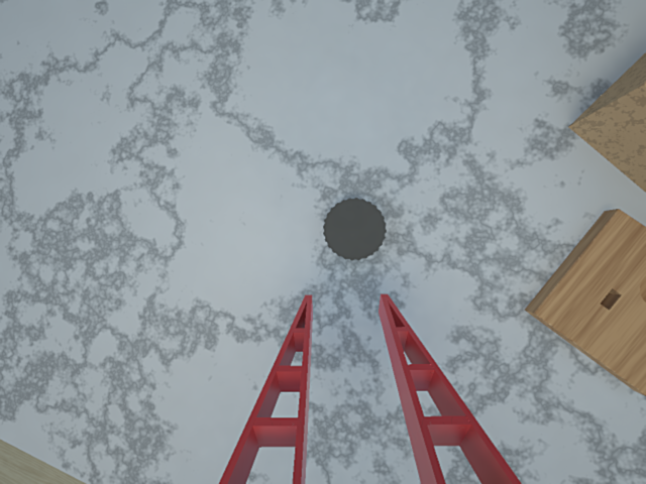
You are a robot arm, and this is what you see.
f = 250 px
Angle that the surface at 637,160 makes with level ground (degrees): 90 degrees
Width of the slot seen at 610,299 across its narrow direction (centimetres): 0.6 cm
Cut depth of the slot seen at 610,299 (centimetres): 0.7 cm
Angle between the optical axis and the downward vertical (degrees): 6 degrees
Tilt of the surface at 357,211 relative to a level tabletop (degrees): 0 degrees
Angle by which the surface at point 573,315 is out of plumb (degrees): 90 degrees
